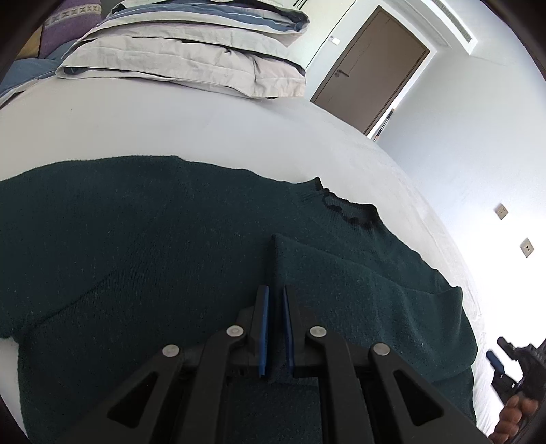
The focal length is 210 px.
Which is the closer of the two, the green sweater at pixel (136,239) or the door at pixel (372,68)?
The green sweater.
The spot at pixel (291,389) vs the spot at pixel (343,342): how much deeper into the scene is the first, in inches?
About 1.1 inches.
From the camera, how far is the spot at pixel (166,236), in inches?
About 4.7 inches.
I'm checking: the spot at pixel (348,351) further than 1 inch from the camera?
Yes.
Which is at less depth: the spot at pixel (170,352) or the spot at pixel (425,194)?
The spot at pixel (170,352).
